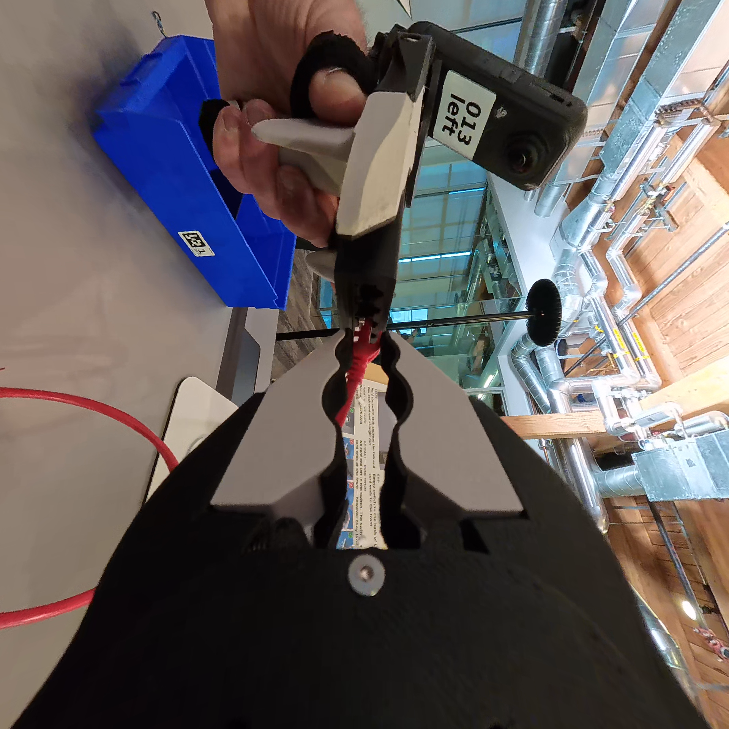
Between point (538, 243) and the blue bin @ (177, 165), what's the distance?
approximately 158.9 inches

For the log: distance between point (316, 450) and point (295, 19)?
approximately 7.2 inches

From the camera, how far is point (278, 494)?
approximately 2.6 inches

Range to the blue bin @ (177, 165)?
approximately 12.7 inches

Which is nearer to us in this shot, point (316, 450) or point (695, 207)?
point (316, 450)

